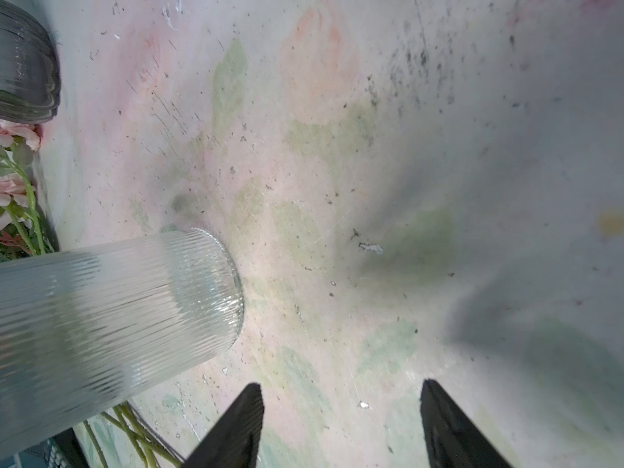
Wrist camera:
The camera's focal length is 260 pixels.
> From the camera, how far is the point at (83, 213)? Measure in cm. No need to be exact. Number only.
32
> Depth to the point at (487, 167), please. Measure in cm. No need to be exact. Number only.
9
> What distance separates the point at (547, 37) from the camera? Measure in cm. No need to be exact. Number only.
8
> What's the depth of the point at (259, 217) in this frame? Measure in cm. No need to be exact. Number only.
16
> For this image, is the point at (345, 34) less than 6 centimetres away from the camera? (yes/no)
No.
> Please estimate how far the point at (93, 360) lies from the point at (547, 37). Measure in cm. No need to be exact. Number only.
21
